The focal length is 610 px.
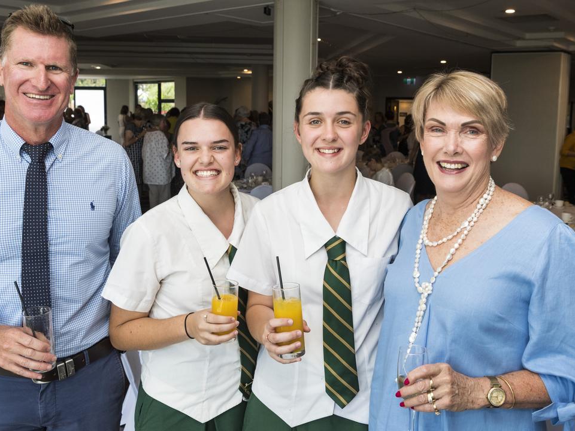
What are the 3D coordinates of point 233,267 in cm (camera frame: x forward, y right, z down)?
(174, -15, 15)

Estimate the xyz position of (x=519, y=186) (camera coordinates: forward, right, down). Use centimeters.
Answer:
(740, 280, -35)

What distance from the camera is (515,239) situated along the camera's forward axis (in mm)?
1446

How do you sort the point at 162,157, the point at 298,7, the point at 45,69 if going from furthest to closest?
the point at 162,157 > the point at 298,7 > the point at 45,69

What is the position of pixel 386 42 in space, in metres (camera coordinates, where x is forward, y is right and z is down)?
(11.07, 1.78, -3.12)

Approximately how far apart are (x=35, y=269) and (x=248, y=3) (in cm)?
582

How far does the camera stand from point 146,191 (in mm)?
12615

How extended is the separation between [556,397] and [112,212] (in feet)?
4.39

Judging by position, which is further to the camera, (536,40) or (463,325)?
(536,40)

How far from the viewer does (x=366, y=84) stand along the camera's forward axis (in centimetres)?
175

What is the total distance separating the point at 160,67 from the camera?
18.9 meters

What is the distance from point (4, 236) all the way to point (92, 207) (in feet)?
0.84

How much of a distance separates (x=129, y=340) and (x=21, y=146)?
647mm

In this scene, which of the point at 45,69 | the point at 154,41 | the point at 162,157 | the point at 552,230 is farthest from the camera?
the point at 154,41

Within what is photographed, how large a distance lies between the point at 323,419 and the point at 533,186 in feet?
37.2

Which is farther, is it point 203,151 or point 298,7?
point 298,7

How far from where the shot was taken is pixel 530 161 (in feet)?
38.7

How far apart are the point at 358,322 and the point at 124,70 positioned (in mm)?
20584

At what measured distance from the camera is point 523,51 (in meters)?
11.5

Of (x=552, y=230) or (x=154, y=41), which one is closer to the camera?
(x=552, y=230)

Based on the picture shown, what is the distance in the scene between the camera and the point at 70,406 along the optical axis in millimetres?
1771

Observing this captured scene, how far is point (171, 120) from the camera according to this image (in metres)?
14.1

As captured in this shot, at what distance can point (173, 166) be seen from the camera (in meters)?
9.77
